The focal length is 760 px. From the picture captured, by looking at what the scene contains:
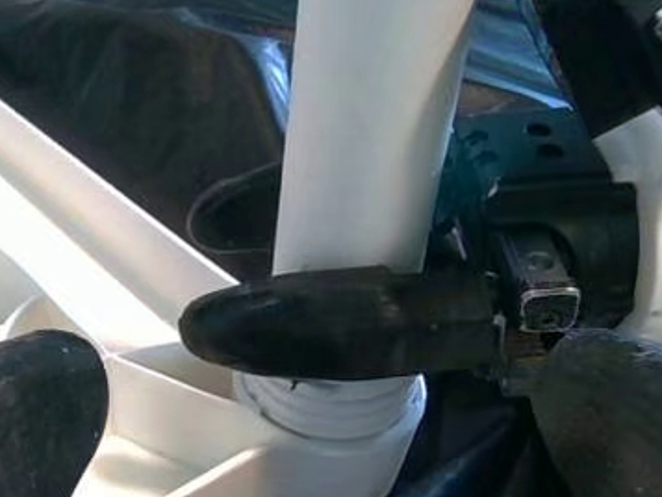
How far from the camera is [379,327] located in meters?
0.165

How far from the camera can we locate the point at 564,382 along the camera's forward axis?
0.096 m

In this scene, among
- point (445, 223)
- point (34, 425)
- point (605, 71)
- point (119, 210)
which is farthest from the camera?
point (119, 210)

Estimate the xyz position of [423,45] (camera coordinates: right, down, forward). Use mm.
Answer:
(19, -40, 154)

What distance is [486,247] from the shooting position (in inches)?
6.79

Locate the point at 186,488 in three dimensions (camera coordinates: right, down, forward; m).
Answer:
(-0.034, 0.057, 0.171)

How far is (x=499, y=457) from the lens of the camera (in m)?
0.228

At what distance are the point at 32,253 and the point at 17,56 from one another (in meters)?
0.190

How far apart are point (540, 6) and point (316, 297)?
73 millimetres

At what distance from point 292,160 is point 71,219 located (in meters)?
0.138

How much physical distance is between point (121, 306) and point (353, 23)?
135 mm

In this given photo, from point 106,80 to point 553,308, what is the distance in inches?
11.52

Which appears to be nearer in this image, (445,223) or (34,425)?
(34,425)

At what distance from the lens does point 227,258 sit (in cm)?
27.6

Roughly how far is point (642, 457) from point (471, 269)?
0.096 meters

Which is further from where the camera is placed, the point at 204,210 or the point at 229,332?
the point at 204,210

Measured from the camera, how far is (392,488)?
0.210m

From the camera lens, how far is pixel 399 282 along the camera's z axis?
17.0 cm

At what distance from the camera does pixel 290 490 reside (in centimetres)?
19.6

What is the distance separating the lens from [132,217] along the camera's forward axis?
26.1cm

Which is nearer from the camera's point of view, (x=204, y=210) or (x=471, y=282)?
(x=471, y=282)

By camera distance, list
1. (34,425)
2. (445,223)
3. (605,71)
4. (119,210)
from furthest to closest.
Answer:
(119,210) → (445,223) → (605,71) → (34,425)

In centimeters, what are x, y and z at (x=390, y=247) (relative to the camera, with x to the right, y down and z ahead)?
(1.4, 0.0, 17.6)
